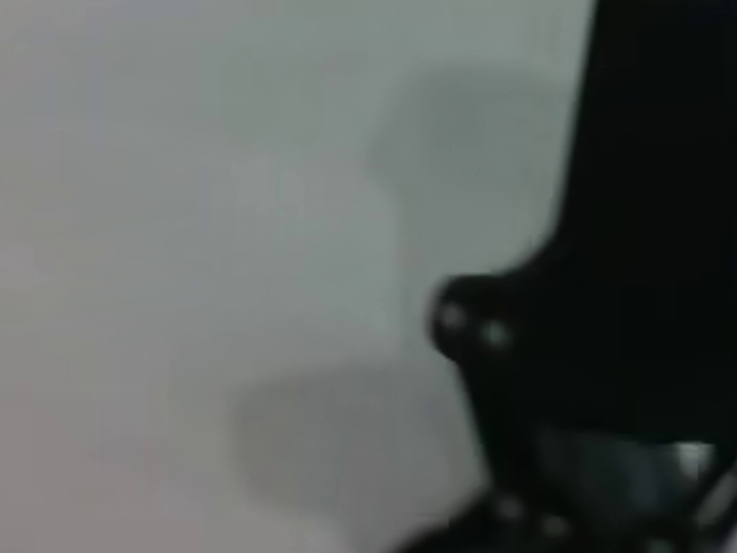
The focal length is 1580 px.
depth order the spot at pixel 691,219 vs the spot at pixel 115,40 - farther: the spot at pixel 115,40
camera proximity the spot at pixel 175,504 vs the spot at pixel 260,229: the spot at pixel 175,504
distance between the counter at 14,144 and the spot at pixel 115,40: 7.6 centimeters
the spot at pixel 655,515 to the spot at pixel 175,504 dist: 13.5 centimeters
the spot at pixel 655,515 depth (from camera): 32.4 centimeters
